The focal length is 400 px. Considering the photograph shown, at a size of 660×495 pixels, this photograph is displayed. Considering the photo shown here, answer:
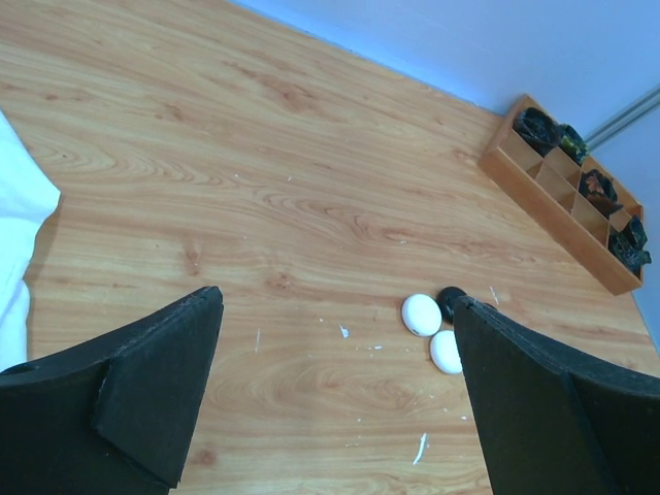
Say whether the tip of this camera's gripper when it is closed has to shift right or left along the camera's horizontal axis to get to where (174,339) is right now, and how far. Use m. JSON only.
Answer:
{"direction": "left", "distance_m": 0.044}

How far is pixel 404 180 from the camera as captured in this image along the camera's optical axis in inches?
22.83

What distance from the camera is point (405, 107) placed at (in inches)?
26.36

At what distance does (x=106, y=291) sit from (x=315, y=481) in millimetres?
237

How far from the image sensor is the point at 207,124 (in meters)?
0.46

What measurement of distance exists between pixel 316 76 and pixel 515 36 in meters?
0.38

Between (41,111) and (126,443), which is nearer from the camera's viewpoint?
(126,443)

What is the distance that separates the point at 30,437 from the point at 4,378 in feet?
0.04

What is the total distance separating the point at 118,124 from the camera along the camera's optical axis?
0.41 m

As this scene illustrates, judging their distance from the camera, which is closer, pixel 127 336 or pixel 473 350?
pixel 127 336

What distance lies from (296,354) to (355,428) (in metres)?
0.09

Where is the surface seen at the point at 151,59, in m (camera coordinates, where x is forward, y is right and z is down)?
(0.463, -0.215, -0.223)

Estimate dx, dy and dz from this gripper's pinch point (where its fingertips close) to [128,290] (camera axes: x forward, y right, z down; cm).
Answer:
(19.0, -17.6, 1.5)

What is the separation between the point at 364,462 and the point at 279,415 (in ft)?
0.30

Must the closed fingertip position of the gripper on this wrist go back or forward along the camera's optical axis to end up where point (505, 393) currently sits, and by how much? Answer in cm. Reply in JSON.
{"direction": "back", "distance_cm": 4.8}

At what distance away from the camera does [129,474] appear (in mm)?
88

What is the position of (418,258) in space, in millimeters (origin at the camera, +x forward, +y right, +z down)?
(521, 106, 9)

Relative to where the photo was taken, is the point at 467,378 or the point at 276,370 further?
the point at 276,370

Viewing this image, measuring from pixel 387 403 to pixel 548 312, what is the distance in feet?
1.09

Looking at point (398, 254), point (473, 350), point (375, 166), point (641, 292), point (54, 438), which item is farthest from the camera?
point (641, 292)

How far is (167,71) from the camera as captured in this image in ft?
1.53

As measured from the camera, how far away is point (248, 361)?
36.0 cm

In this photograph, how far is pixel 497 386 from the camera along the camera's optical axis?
107 mm

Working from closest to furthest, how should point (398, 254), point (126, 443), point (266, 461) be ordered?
point (126, 443), point (266, 461), point (398, 254)

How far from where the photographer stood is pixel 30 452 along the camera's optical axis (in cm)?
6.1

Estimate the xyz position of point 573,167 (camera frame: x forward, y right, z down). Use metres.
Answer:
(0.766, 0.456, -0.160)

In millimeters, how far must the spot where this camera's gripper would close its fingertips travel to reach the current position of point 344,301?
291
